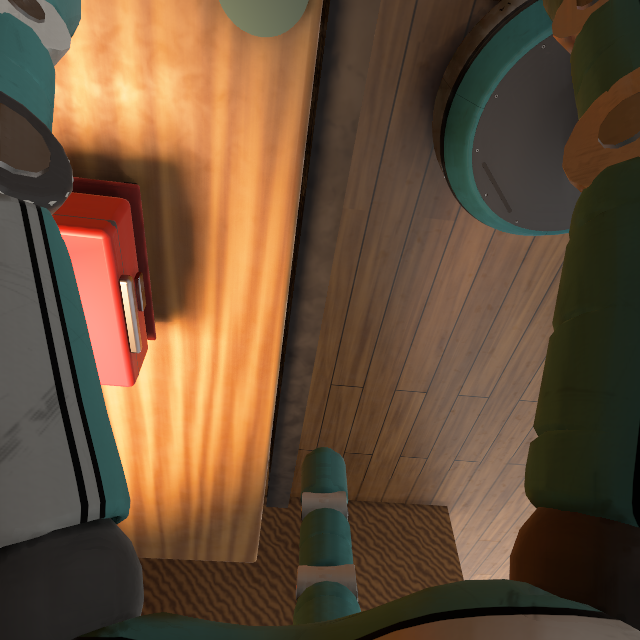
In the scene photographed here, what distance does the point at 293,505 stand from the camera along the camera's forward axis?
102.83 inches

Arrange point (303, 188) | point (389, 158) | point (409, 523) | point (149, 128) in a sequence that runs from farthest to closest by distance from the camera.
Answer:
point (409, 523), point (389, 158), point (303, 188), point (149, 128)

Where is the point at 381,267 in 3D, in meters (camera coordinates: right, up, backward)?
(0.212, 0.181, -1.679)

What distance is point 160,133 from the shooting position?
63.3 centimetres

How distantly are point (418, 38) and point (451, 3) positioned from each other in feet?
0.34

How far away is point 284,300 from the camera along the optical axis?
0.82 m

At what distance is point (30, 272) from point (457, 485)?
9.192ft

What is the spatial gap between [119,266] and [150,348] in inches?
12.31

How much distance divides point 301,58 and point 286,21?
5.3cm

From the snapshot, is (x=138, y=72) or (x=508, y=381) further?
(x=508, y=381)

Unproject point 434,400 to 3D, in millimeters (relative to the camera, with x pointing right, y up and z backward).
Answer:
(503, -354, -2141)

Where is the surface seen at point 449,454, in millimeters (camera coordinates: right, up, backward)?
(640, -665, -2410)

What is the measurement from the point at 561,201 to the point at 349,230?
622mm

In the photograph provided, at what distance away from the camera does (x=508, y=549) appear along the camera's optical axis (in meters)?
3.10

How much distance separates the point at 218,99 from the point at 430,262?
3.865ft

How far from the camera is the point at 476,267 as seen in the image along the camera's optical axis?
66.32 inches

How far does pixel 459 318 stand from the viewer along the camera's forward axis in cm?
183.5

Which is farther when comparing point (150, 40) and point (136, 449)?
point (136, 449)

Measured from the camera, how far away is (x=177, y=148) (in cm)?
64.6

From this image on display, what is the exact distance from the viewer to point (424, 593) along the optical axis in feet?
0.13

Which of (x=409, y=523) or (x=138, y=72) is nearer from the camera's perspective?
(x=138, y=72)

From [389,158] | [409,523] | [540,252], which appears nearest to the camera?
[389,158]

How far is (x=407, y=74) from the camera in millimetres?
1282
